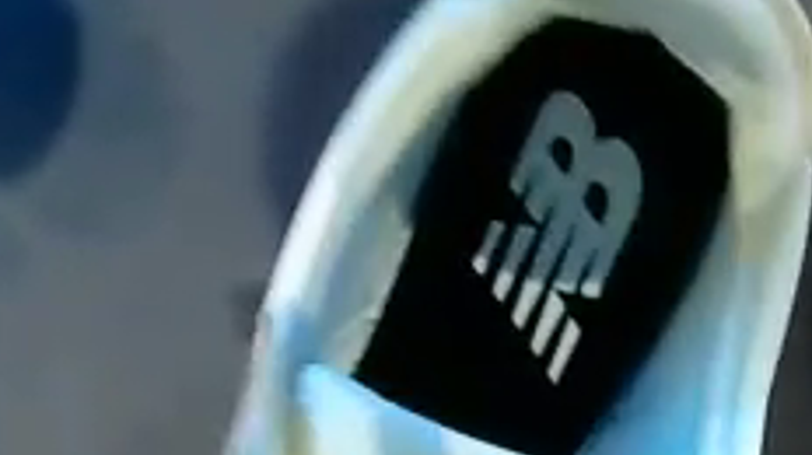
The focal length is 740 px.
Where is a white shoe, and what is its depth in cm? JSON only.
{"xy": [523, 316], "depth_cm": 16.5}
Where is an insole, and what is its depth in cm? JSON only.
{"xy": [579, 176], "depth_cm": 15.7}
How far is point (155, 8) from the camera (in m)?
0.202
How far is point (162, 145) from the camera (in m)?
0.208
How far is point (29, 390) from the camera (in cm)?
22.1
